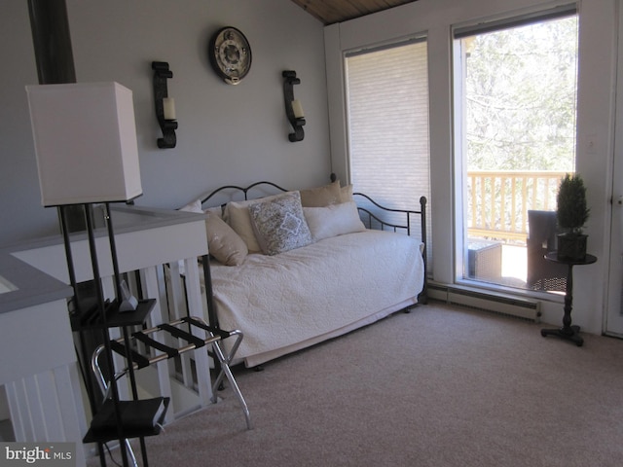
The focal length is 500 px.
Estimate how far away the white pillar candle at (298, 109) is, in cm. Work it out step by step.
Edge pixels: (295, 99), (300, 118)
Real size ≈ 16.4 cm
Size in pixels = sqrt((300 - 295)^2 + (118 - 99)^2) = 20 px
Distance from the camera = focal length * real size / size in pixels = 500 * 16.4 / 20 = 410.0 cm
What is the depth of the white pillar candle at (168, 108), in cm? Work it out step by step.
Edge pixels: (168, 97), (170, 120)
Real size ≈ 15.6 cm
Size in pixels = sqrt((170 - 168)^2 + (120 - 97)^2) = 23 px
Distance from the camera = focal length * real size / size in pixels = 500 * 15.6 / 23 = 339.1 cm
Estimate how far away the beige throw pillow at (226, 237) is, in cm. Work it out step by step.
Edge pixels: (205, 214), (247, 256)
Real size ≈ 38.4 cm
Size in pixels = sqrt((247 - 205)^2 + (256 - 214)^2) = 59 px
Distance from the camera = focal length * real size / size in pixels = 500 * 38.4 / 59 = 325.4 cm
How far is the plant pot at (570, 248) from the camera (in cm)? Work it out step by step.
Edge pixels: (557, 247), (586, 247)
Real size ≈ 17.9 cm
Size in pixels = 586 - 557 = 29 px
Distance from the camera = focal length * real size / size in pixels = 500 * 17.9 / 29 = 308.6 cm
